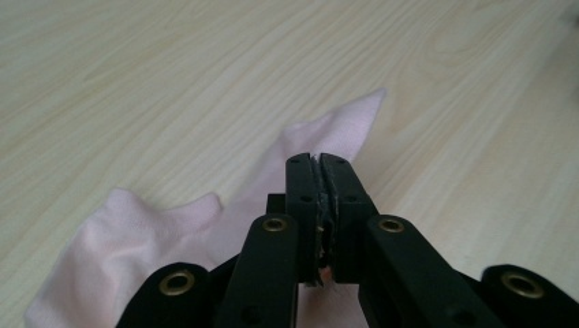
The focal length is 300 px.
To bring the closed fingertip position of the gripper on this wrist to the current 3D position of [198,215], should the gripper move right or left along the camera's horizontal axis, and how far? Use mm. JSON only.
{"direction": "left", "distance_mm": 61}

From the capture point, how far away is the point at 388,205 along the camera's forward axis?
174mm

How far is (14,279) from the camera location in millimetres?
152

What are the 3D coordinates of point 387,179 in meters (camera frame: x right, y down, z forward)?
(0.059, 0.009, 0.181)

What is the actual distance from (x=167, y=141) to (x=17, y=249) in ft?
0.314

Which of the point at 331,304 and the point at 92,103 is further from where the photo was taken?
the point at 92,103

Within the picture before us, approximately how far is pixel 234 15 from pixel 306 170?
18.0 centimetres

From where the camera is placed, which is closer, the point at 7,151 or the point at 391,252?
the point at 391,252

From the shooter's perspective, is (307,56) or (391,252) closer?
(391,252)

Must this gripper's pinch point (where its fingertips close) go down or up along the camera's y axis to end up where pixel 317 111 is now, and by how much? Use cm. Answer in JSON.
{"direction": "up", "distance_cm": 4.3}

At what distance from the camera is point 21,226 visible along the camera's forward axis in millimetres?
162

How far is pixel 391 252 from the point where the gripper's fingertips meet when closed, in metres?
0.053

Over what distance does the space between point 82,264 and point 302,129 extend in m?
0.144

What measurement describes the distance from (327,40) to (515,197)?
16.5 cm

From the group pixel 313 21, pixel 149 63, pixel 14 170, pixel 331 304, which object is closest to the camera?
pixel 331 304

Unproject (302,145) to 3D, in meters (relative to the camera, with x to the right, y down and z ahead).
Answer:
(0.008, -0.012, 0.186)

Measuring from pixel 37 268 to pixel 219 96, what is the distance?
0.458 ft

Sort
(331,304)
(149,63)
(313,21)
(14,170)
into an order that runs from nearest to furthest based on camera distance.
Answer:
(331,304)
(14,170)
(149,63)
(313,21)

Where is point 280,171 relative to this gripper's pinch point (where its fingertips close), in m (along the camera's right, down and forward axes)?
(-0.015, -0.003, 0.066)

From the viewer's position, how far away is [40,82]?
20.1cm

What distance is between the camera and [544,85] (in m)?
0.216

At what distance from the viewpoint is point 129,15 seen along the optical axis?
23.0 centimetres

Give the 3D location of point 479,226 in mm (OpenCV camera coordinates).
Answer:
(110, 36, 171)

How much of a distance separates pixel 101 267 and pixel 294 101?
148 millimetres

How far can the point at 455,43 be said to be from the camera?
0.230 m

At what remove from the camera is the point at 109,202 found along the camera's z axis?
0.549 ft

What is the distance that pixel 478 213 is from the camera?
0.570 feet
